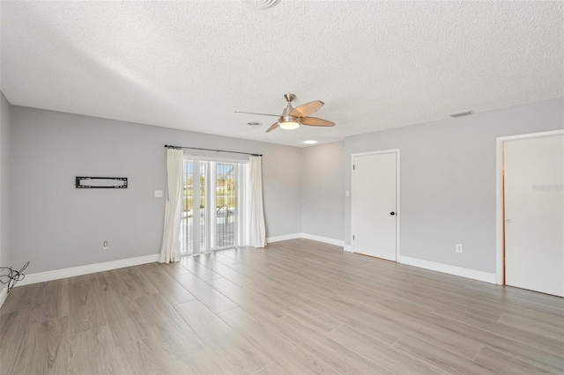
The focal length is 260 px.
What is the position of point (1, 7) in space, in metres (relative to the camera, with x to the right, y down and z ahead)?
(-1.86, -1.19, 1.70)

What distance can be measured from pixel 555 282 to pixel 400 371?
3005 mm

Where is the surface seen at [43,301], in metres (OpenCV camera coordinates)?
(-2.95, 1.41, 3.19)

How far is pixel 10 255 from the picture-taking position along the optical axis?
3625 millimetres

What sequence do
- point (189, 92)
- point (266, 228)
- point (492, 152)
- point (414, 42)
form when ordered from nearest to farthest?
point (414, 42), point (189, 92), point (492, 152), point (266, 228)

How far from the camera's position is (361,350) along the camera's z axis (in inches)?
87.7

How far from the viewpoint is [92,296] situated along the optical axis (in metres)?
3.34

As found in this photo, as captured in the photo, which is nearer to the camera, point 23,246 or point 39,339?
point 39,339

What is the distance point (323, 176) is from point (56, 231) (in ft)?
17.8

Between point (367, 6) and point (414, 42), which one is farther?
point (414, 42)

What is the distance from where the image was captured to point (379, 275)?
4156 millimetres

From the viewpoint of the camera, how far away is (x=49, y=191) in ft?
12.9

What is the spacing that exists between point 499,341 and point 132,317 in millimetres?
3638

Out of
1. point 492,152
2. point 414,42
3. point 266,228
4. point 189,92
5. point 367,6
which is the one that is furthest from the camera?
point 266,228

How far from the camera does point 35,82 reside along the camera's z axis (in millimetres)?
2902

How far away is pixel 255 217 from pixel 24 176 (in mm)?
4041

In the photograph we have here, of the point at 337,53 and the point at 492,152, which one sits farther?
the point at 492,152

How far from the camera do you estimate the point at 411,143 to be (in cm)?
476

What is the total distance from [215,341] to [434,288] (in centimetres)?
304

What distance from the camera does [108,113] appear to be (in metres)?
4.15

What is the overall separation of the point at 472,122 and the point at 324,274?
3354 millimetres

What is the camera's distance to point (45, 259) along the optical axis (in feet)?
12.8

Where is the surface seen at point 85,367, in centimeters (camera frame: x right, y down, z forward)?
(-153, 141, 201)
